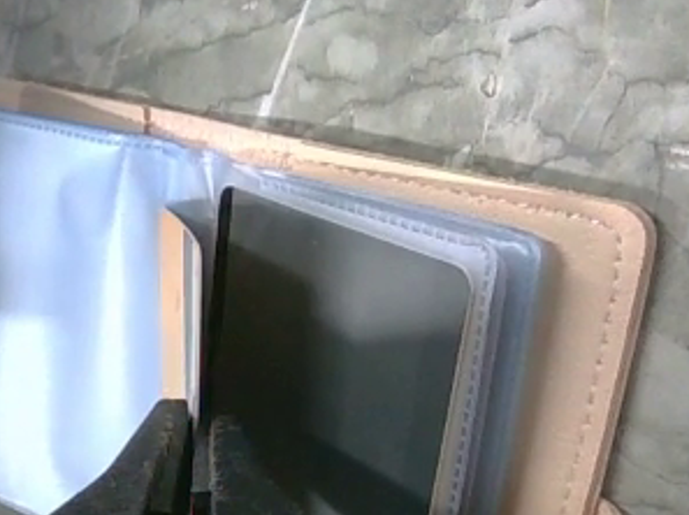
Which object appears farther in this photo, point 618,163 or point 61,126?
point 61,126

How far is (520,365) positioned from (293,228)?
42mm

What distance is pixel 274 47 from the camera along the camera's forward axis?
15.9cm

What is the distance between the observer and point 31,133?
193 millimetres

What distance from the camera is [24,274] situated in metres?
0.200

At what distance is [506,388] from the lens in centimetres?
13.1

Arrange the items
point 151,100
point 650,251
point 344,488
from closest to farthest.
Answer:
1. point 650,251
2. point 344,488
3. point 151,100

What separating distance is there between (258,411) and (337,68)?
0.193ft

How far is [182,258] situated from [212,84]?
0.109 ft

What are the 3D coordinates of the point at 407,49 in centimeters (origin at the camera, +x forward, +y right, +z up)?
(14.3, 0.9, 3.2)

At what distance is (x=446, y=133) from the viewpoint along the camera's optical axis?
0.463ft

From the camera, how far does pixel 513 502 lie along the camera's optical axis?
5.30 inches

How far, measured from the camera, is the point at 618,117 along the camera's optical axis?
125mm

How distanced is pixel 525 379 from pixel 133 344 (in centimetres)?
8.6

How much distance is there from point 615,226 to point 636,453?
1.25 inches

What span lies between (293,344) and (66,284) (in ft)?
0.225

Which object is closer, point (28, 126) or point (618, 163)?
point (618, 163)

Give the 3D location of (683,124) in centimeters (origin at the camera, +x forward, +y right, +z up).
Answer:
(12.0, 4.2, 1.6)

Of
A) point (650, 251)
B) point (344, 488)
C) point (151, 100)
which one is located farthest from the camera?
point (151, 100)

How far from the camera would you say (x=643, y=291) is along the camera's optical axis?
0.124 meters

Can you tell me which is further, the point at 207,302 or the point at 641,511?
the point at 207,302

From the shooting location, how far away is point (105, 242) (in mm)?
185

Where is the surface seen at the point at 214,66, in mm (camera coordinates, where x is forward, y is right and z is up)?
(169, -24, 35)
